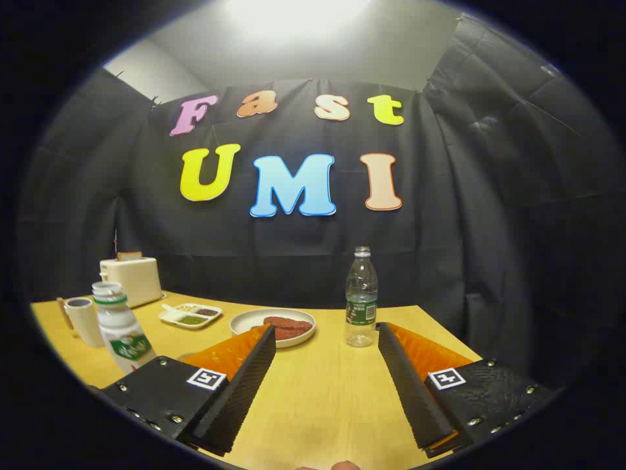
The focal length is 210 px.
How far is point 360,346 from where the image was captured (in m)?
0.351

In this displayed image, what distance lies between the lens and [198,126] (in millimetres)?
941

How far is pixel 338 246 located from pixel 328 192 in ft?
0.800

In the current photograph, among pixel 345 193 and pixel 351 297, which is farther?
pixel 345 193

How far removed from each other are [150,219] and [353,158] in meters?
1.063

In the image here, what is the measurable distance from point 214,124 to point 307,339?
120.9 centimetres

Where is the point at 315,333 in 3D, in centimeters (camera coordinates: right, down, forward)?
(0.3, 25.3, 43.5)

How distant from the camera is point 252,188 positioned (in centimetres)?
85.1

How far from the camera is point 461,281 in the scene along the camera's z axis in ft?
2.281

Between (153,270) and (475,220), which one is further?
(475,220)

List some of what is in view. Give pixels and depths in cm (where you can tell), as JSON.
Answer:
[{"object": "cream toaster", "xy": [130, 277]}, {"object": "yellow wooden table", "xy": [313, 392], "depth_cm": 21.4}, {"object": "white cylindrical cup", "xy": [83, 320]}, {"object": "small white divided dish", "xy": [190, 315], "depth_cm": 44.2}]

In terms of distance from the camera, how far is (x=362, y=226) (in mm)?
804

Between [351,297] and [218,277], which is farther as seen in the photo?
[218,277]

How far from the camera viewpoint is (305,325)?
463 millimetres

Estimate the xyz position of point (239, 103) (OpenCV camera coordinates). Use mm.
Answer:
(-436, -857, 942)

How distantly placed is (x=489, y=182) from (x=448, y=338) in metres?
0.769

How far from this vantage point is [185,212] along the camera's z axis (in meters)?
0.862

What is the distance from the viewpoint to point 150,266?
56.2cm
